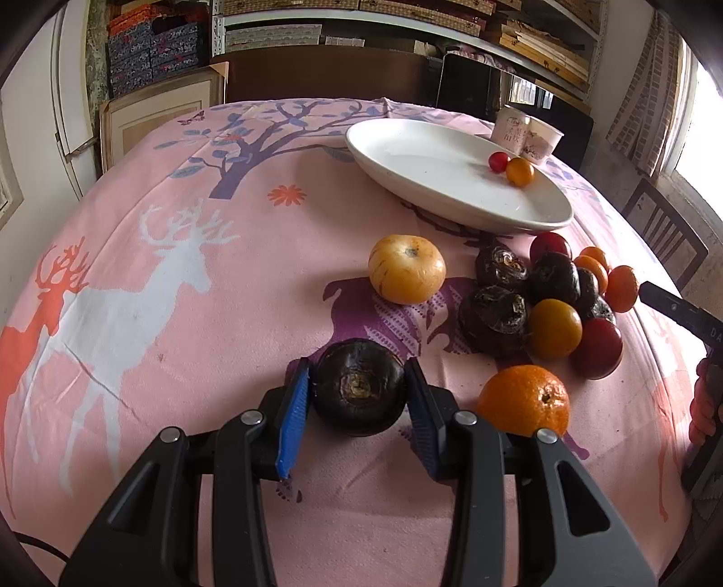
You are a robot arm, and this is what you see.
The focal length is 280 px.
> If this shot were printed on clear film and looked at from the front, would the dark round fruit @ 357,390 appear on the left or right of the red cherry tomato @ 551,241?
Left
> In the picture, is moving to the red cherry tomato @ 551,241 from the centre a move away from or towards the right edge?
Towards
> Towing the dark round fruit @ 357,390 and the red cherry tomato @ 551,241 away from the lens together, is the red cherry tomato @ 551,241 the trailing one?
No
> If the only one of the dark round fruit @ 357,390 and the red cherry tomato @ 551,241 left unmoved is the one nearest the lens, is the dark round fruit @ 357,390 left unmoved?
Yes
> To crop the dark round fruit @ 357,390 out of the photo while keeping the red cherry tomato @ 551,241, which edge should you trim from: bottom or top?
Bottom
